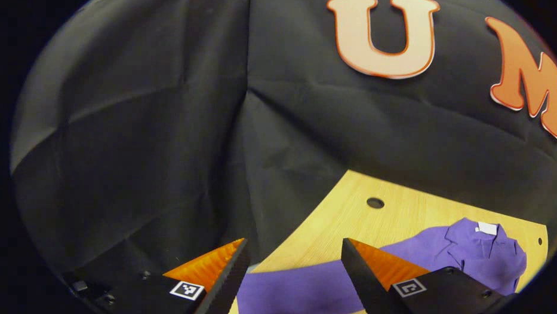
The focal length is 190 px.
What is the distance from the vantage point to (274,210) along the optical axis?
0.802m

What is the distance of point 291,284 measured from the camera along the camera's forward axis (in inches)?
10.83

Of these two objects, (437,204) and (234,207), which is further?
(234,207)

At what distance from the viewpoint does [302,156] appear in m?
0.766

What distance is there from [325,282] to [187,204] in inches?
21.55

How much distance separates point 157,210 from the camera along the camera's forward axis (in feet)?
1.727

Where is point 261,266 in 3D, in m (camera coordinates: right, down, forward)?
(-0.038, 0.245, 0.321)

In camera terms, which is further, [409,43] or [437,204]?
[437,204]

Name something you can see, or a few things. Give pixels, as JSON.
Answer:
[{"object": "collar", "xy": [485, 243]}]

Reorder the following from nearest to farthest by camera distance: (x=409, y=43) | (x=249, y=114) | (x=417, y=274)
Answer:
(x=417, y=274) < (x=409, y=43) < (x=249, y=114)

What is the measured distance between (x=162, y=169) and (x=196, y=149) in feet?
0.485

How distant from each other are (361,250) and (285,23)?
0.771 m

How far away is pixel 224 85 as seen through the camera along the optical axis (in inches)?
25.64

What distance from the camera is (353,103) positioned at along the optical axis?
549 mm

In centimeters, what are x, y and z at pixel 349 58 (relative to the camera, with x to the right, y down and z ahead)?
(21.0, -34.3, 48.4)

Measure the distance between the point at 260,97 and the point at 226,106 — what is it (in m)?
0.158

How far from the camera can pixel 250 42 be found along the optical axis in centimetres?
65.7

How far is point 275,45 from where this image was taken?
0.608 metres
